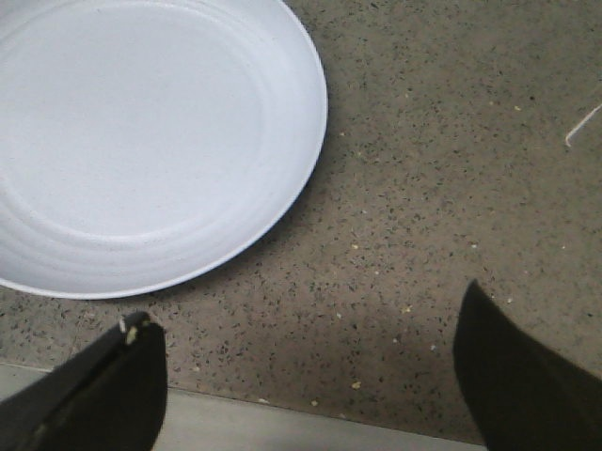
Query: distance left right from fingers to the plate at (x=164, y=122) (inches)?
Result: left: 3.3
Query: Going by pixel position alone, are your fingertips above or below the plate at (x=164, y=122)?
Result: below
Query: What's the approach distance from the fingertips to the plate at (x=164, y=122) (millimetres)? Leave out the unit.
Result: 181
